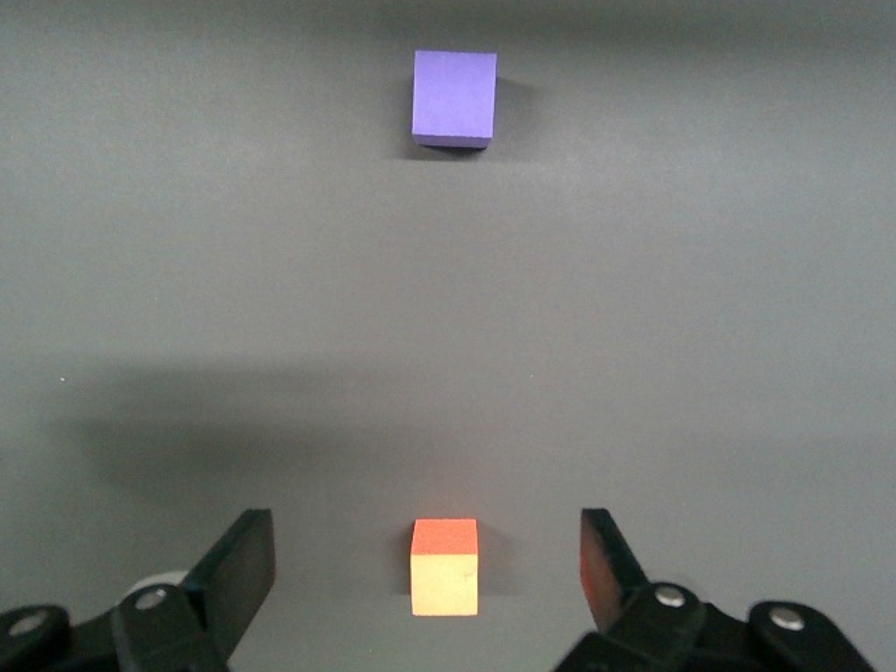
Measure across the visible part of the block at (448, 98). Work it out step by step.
True size ≈ 6.1 cm
Edges: (414, 97), (495, 101)
Apparent size = √((495 − 414)² + (101 − 97)²) = 81 px
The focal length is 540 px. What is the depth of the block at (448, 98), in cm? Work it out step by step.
Depth = focal length × true size / apparent size = 540 × 6.1 / 81 = 40.7 cm
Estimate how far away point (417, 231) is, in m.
0.482
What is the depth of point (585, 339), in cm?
50.1
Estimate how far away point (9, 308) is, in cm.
50.0
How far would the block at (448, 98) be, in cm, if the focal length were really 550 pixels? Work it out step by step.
Depth = focal length × true size / apparent size = 550 × 6.1 / 81 = 41.4 cm
